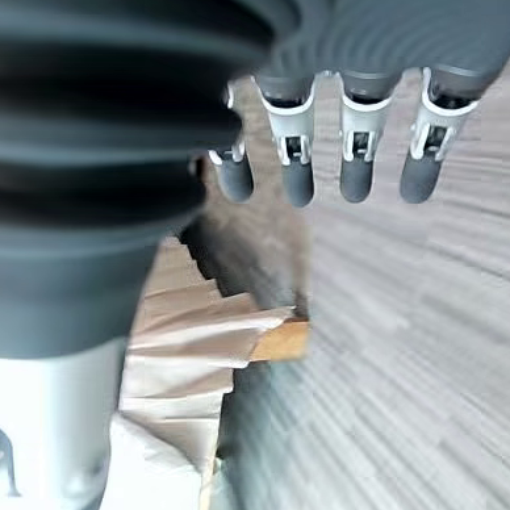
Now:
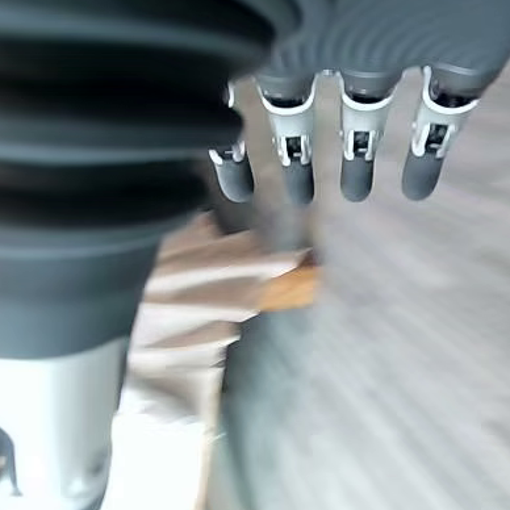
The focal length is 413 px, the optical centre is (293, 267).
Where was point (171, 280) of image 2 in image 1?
[175, 337]
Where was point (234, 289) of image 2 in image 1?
[233, 341]
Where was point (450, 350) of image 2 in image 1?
[408, 384]
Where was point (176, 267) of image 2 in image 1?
[181, 325]
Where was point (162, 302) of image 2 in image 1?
[166, 356]
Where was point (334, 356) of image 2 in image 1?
[321, 404]
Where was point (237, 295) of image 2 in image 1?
[235, 345]
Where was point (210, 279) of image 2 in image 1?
[210, 332]
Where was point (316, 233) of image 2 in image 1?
[305, 290]
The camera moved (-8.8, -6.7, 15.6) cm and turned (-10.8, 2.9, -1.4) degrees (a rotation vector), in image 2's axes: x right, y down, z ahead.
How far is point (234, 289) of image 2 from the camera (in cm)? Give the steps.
Match in image 1: (233, 341)
Lens distortion: small
Corrected for the turn = (233, 341) rotated by (10.8, -2.9, 1.4) degrees = (212, 261)
Disparity in y = 261 − 289 = -28 px
Pixels from centre = 261 − 267 = -6 px
Depth = (focal length × move down − pixels from centre × move ahead) / disparity = (413 × (-6.7) − (-6) × 15.6) / (-28) = (-2767.1 − (-93.6)) / (-28) = -2673.5 / (-28) = 95.5 cm
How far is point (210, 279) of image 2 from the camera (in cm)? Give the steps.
Match in image 1: (210, 332)
Lens distortion: small
Corrected for the turn = (210, 332) rotated by (10.8, -2.9, 1.4) degrees = (188, 252)
Disparity in y = 252 − 279 = -27 px
Pixels from centre = 252 − 267 = -15 px
Depth = (focal length × move down − pixels from centre × move ahead) / disparity = (413 × (-6.7) − (-15) × 15.6) / (-27) = (-2767.1 − (-234)) / (-27) = -2533.1 / (-27) = 93.8 cm
